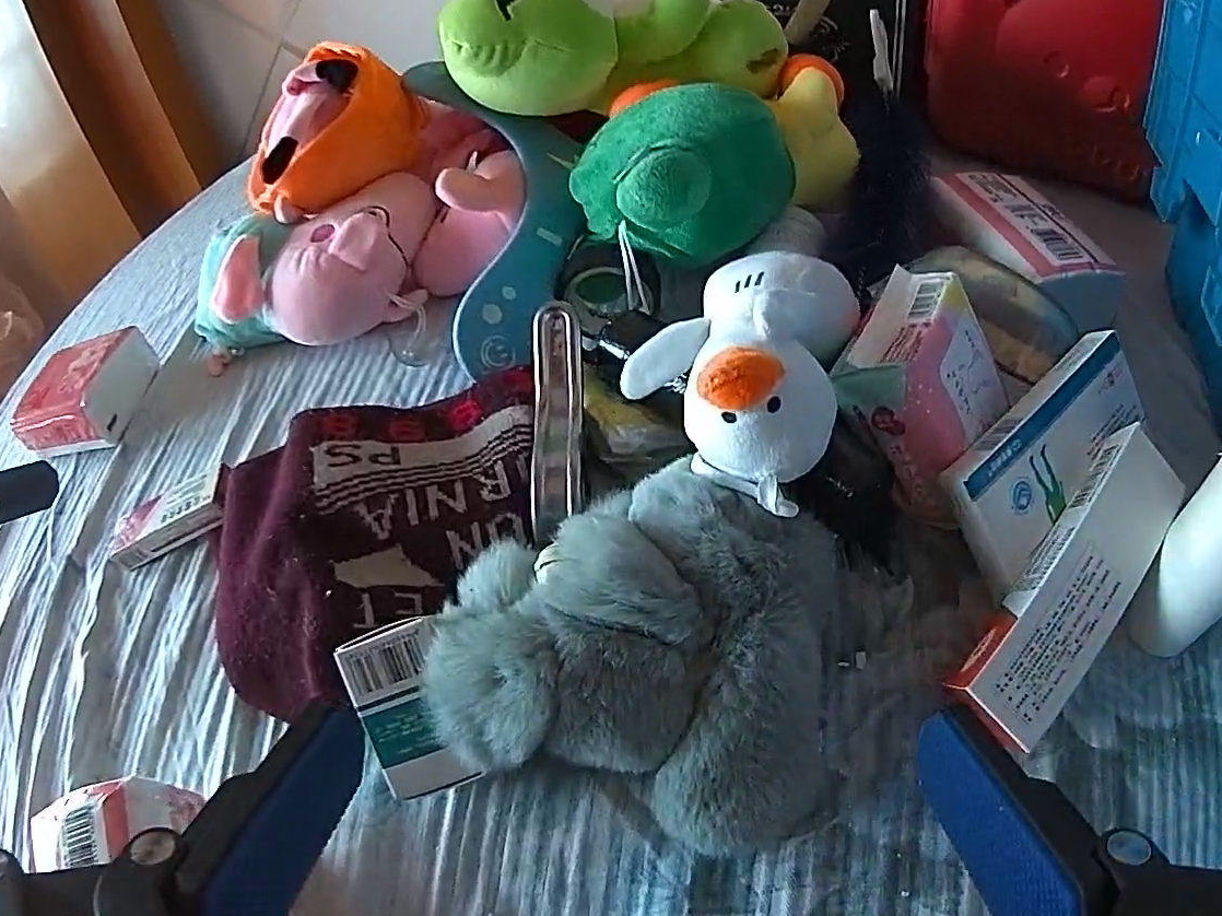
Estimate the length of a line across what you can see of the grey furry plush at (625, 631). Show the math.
Actual span ~ 13.2 cm
Endpoints: (472, 565), (821, 716)
Span in pixels = sqrt((821 - 472)**2 + (716 - 565)**2) = 380 px
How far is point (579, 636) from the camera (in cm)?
20.6
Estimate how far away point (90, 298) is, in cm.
54.3
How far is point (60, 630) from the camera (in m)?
0.30
